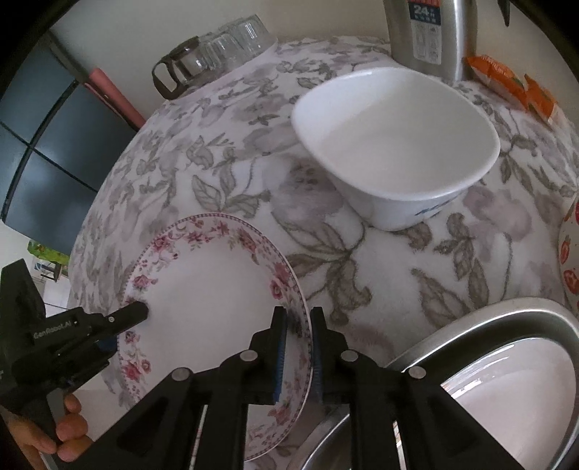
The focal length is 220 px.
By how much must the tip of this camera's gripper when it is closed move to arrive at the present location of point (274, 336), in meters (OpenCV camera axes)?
(-0.009, -0.001, -0.037)

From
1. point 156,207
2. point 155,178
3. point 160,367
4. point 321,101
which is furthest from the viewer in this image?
point 155,178

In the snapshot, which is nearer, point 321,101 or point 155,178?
point 321,101

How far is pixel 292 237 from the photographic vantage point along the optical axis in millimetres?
154

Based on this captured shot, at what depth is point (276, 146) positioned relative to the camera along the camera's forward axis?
0.189m

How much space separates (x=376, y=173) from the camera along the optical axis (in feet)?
0.490

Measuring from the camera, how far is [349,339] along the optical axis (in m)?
0.121

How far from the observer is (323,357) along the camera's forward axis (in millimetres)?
77

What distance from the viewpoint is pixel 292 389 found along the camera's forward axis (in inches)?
4.24

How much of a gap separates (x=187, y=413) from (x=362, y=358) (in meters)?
0.063

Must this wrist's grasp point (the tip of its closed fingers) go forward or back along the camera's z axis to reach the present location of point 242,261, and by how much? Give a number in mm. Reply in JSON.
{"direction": "forward", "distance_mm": 25}

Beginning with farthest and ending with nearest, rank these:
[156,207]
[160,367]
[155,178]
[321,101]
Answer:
[155,178], [156,207], [160,367], [321,101]

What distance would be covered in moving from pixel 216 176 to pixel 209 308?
12.6cm

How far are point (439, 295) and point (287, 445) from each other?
13.8 centimetres

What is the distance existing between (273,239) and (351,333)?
8.3 centimetres

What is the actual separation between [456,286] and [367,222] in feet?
0.237

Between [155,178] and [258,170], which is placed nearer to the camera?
[258,170]

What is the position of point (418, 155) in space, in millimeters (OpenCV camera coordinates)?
(99, -78, 143)

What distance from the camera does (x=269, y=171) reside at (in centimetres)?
17.9

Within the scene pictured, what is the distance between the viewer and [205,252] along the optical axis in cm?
16.5

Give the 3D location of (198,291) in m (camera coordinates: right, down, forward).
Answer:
(-0.075, 0.029, 0.164)

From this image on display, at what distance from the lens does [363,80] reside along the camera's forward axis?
0.374ft

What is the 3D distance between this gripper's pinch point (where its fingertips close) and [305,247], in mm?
46

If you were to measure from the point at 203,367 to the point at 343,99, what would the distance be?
0.721ft

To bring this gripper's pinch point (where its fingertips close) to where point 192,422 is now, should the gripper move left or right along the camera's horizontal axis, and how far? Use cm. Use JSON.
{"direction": "left", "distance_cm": 3.3}

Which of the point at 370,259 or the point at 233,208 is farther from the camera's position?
the point at 233,208

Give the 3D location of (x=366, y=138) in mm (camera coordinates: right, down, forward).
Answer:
(61, -98, 162)
